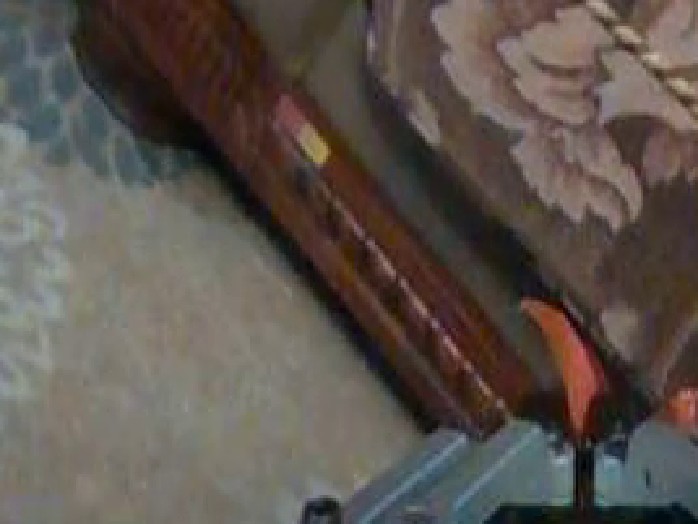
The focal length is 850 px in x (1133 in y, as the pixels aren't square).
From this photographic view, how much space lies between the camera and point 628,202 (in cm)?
59.6

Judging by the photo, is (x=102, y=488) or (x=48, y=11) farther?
(x=48, y=11)

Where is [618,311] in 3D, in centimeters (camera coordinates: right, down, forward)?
(20.1, 2.9, 61.6)

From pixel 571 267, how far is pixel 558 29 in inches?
5.28

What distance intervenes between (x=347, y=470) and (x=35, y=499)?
274 millimetres

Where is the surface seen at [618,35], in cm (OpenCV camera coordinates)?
(19.4, -12.2, 58.2)

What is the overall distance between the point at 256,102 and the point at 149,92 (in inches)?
5.59

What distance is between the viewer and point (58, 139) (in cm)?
83.6

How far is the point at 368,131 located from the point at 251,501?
0.822 ft

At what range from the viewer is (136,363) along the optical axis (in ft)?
2.475

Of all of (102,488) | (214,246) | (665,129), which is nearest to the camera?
(665,129)

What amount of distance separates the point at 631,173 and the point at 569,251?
0.065 m

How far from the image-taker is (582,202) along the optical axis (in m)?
0.607

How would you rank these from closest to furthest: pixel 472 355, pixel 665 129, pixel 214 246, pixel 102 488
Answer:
pixel 665 129 → pixel 102 488 → pixel 472 355 → pixel 214 246

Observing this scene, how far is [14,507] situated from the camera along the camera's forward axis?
0.639 m

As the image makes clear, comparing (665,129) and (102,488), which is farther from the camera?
(102,488)

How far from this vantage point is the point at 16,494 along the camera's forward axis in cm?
64.5

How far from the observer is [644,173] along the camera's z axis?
0.590 metres

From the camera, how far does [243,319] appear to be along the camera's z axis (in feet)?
2.786

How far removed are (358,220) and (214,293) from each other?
15.3cm

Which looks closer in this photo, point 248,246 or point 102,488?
point 102,488

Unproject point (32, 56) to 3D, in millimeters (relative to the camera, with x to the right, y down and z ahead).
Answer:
(-292, -150, 872)

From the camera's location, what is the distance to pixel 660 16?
581 millimetres
